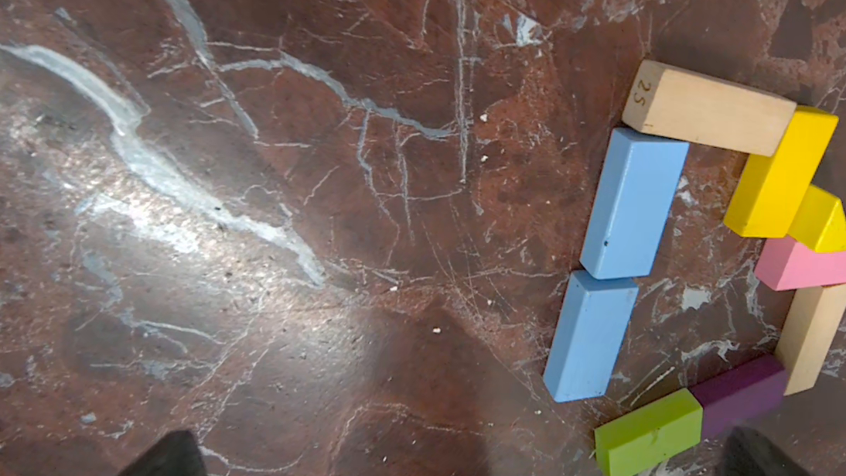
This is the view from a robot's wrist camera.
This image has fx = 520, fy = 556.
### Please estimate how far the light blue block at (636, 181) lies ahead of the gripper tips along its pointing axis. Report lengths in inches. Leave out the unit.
4.8

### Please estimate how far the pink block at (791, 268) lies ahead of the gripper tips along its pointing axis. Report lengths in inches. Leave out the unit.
6.0

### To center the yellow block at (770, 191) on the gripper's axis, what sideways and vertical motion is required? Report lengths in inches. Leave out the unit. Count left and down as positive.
(-5.6, 1.3)

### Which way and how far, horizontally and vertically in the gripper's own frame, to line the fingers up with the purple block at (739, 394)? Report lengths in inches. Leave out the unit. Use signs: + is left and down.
(-6.3, 6.3)

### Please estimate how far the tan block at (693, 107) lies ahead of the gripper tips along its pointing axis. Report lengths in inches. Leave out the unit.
5.2

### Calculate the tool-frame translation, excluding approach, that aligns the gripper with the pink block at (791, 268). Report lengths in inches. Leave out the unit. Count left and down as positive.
(-6.7, 3.1)

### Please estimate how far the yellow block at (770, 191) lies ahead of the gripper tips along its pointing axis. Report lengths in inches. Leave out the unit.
5.8

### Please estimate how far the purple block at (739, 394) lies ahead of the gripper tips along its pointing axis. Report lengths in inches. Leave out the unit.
5.9

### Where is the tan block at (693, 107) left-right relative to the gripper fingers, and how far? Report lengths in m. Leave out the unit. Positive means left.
-0.092

